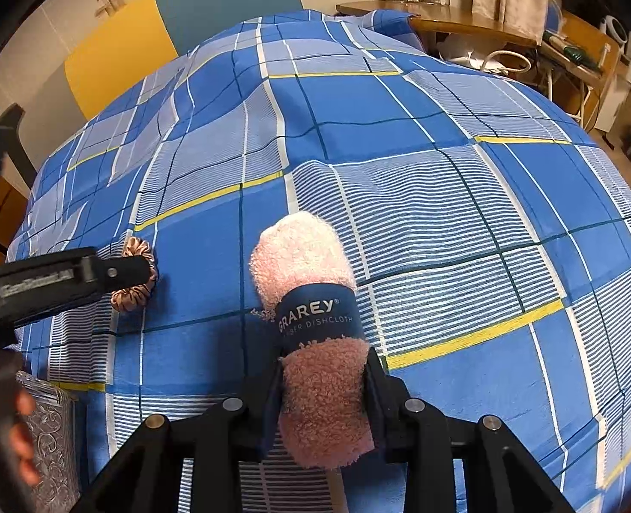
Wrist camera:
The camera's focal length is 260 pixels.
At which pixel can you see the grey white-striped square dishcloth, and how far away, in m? The camera can't see the grey white-striped square dishcloth from here.
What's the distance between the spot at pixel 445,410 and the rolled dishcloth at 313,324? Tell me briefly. roughly 0.085 m
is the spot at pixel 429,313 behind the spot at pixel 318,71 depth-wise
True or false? false
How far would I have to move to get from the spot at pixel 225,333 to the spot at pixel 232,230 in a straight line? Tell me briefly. I get 0.078 m.
